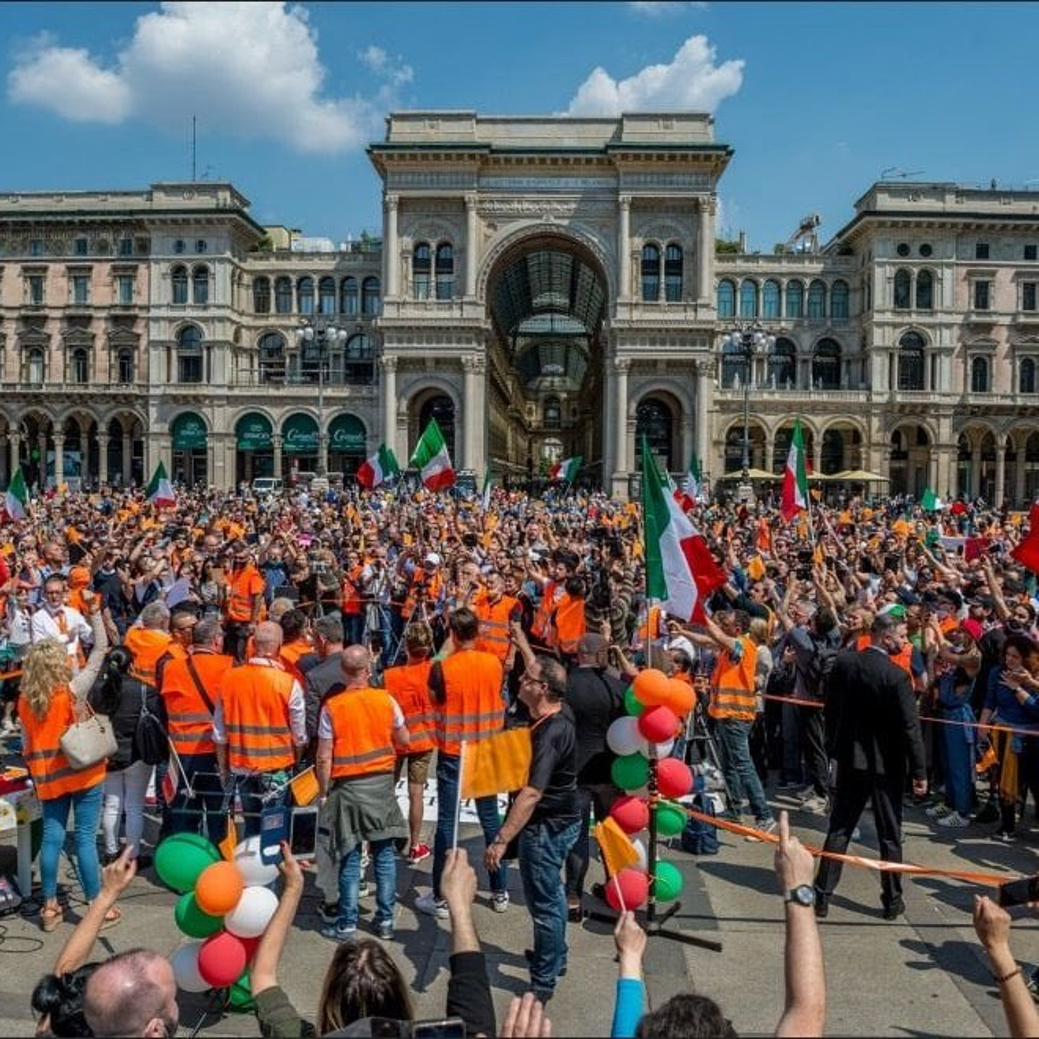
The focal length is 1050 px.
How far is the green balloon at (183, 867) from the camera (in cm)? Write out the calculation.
Opposite edges: (202, 836), (161, 884)
Actual size ≈ 26.0 cm
Apparent size = √((202 - 161)² + (884 - 836)²) = 63 px
Depth = focal length · actual size / apparent size = 1050 · 26.0 / 63 = 433.3 cm
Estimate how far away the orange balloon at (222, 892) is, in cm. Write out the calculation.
Opposite edges: (220, 860), (220, 916)
Actual size ≈ 21.3 cm
Apparent size = 916 - 860 = 56 px
Depth = focal length · actual size / apparent size = 1050 · 21.3 / 56 = 399.4 cm
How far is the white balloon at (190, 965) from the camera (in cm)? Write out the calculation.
Opposite edges: (184, 943), (195, 993)
Actual size ≈ 20.2 cm
Apparent size = √((195 - 184)² + (993 - 943)²) = 51 px
Depth = focal length · actual size / apparent size = 1050 · 20.2 / 51 = 415.9 cm
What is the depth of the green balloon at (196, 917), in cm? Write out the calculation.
Opposite edges: (179, 896), (219, 931)
Actual size ≈ 21.0 cm
Apparent size = √((219 - 179)² + (931 - 896)²) = 53 px
Depth = focal length · actual size / apparent size = 1050 · 21.0 / 53 = 416.0 cm
